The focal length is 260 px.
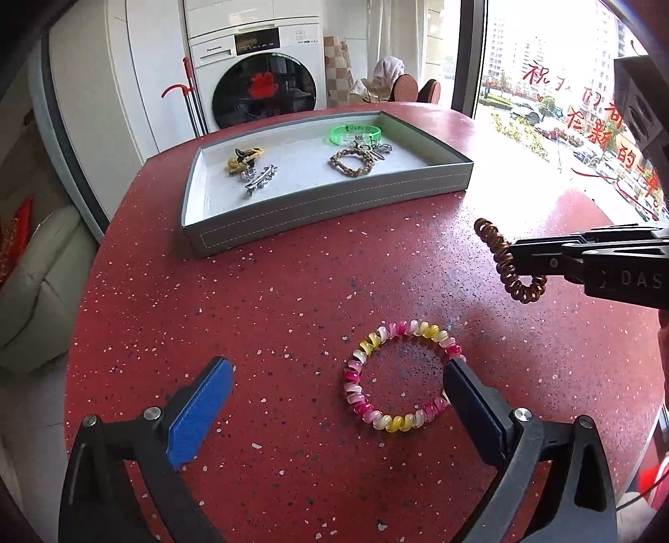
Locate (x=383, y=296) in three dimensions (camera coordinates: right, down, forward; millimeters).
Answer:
(31, 7, 171)

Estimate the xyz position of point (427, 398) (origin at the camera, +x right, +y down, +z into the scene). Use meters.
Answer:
(0.050, 0.063, 0.128)

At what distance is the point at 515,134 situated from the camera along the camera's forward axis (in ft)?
10.085

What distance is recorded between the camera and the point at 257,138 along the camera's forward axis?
0.316 meters

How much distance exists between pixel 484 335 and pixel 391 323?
0.218 ft

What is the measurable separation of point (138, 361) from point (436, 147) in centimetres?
37.9

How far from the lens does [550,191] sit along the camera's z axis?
10.83 inches

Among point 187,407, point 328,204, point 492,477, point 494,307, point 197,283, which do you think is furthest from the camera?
point 328,204

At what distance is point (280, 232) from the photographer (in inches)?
8.39

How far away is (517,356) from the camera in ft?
0.449

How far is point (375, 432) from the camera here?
0.118m

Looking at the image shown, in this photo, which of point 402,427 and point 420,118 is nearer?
point 402,427

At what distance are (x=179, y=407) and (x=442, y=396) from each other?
0.125 m

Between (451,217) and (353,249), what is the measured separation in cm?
10.6

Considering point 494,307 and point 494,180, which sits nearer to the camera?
point 494,307

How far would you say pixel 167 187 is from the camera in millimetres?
301

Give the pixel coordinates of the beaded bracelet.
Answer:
(402, 376)

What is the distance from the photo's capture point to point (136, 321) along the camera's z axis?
0.540 feet
